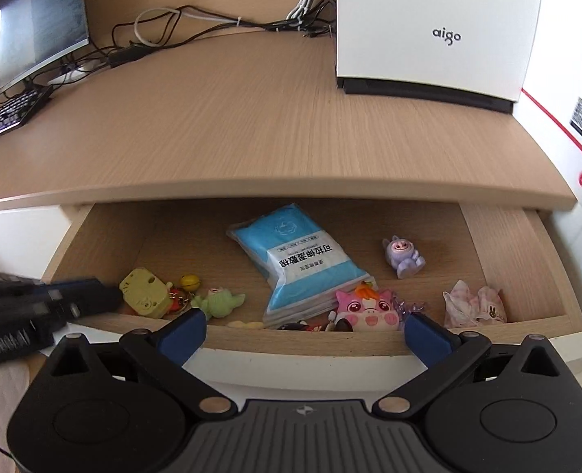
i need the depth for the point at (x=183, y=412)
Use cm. 5.4 centimeters, roughly.
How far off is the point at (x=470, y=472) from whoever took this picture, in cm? About 3.1 centimeters from the camera.
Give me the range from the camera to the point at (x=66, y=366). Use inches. Maybe 2.5 inches.
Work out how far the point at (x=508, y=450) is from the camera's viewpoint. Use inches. Roughly 1.3 inches.
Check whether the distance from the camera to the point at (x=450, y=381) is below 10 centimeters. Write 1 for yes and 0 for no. 1
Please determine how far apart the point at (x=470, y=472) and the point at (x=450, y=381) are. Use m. My estimate is 0.028 meters.
